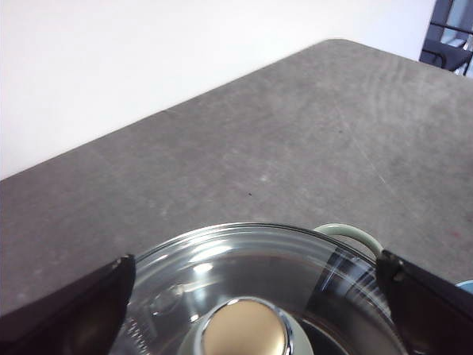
Determine how far the end effector tips are from the lid @ 286,273.

166 millimetres

